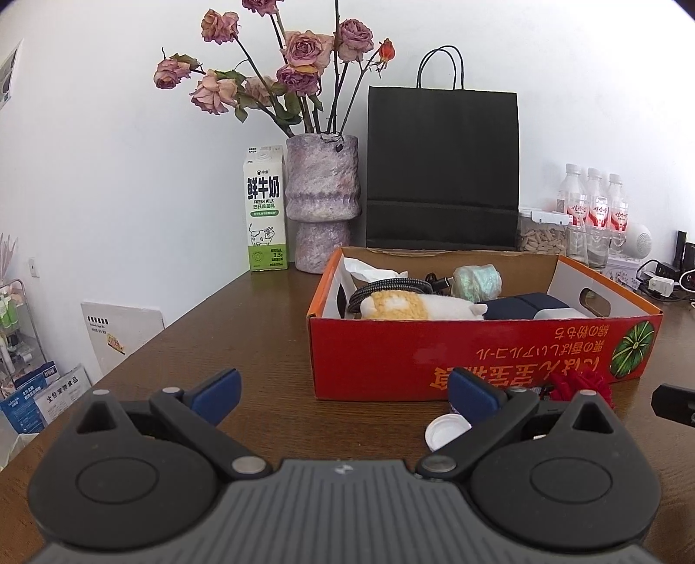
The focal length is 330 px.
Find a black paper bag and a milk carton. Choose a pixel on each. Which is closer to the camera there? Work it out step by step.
Black paper bag: pixel (442, 151), depth ≈ 47.4 cm
Milk carton: pixel (266, 234), depth ≈ 57.7 cm
Compare the depths: 47.4 < 57.7
Answer: black paper bag
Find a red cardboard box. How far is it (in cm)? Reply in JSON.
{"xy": [360, 359], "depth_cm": 22.2}
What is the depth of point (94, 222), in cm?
75.9
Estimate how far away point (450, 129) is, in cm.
46.1
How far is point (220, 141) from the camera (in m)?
0.632
